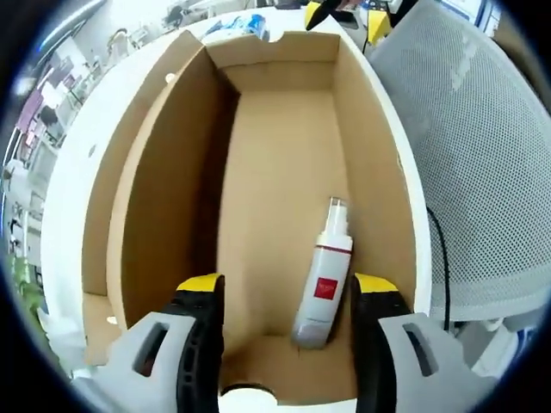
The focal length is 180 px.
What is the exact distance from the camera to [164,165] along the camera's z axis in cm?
11.5

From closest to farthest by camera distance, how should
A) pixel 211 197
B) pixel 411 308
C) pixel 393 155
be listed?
pixel 411 308
pixel 393 155
pixel 211 197

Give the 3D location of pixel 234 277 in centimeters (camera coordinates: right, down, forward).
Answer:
(-4.3, 6.8, 14.7)

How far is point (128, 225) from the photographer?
0.262 feet

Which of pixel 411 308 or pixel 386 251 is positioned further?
pixel 386 251

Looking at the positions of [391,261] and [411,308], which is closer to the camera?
[411,308]

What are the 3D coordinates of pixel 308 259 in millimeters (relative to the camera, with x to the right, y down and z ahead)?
(22, 51, 149)

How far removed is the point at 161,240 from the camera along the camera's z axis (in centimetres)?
10.9

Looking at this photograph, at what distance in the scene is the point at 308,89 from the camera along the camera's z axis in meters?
0.200

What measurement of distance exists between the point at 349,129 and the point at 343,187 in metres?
0.056

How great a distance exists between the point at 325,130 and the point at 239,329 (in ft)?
0.718

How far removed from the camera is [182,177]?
0.138 metres

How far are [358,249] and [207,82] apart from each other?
0.227 meters

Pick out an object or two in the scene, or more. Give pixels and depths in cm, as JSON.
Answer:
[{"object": "white spray bottle", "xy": [323, 275], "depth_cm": 12.1}, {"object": "open brown cardboard shoe box", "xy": [173, 190], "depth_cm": 12.6}]

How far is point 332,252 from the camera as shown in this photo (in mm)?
125

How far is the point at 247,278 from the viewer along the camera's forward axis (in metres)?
0.146

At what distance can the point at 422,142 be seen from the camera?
0.185m

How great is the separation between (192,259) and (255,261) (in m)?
0.058
